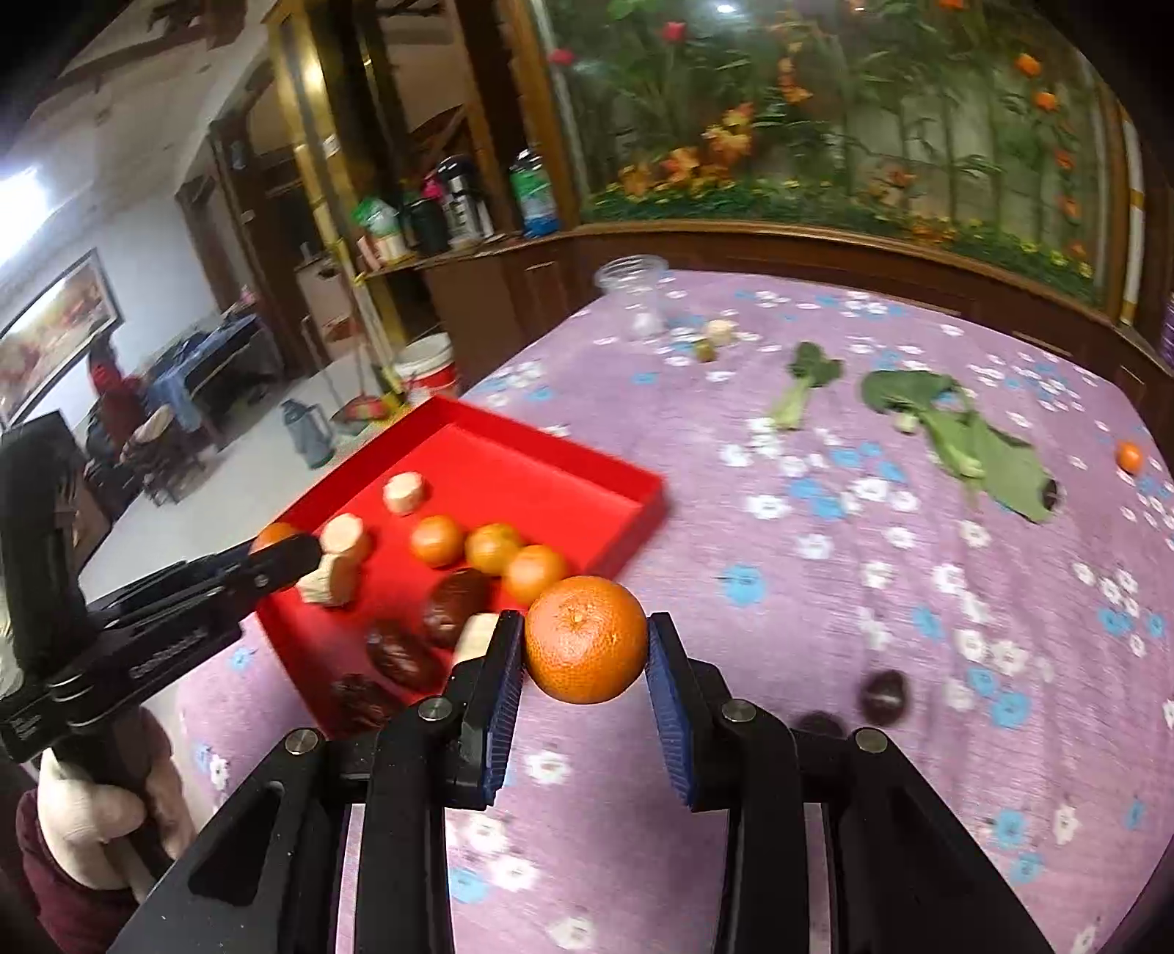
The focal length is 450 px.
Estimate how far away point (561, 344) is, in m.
0.508
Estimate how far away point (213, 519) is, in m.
1.885
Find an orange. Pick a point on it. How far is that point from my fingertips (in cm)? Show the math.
Where the fingertips would meet: at (583, 630), depth ≈ 12.9 cm
Orange: at (585, 627), depth ≈ 10.5 cm
Forward = object depth − fingertip depth = 10.5 − 12.9 = -2.4 cm
Right of the fingertips ≈ 0.0 cm
Down from the fingertips ≈ -0.8 cm
Straight-line distance = √(forward² + right² + down²) = √((-2.4)² + 0.0² + (-0.8)²) = 2.5 cm
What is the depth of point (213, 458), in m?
2.535
